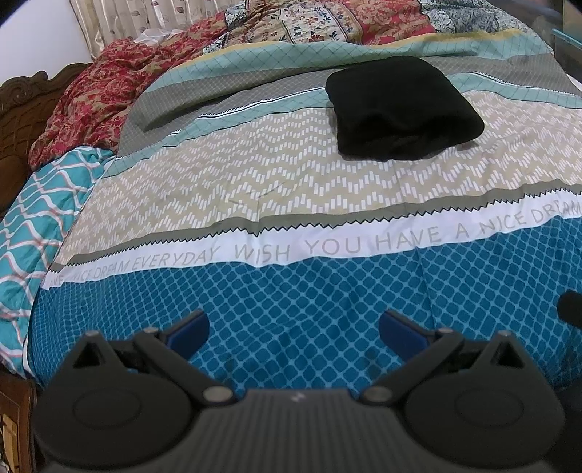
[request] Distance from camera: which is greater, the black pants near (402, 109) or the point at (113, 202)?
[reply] the point at (113, 202)
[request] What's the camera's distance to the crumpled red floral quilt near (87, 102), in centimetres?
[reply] around 57.8 centimetres
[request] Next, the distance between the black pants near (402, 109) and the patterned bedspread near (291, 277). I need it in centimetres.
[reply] around 24.8 centimetres
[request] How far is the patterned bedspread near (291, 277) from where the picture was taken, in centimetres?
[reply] around 25.4 centimetres
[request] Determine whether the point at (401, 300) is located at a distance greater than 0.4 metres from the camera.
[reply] no
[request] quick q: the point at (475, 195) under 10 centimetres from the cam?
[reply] no
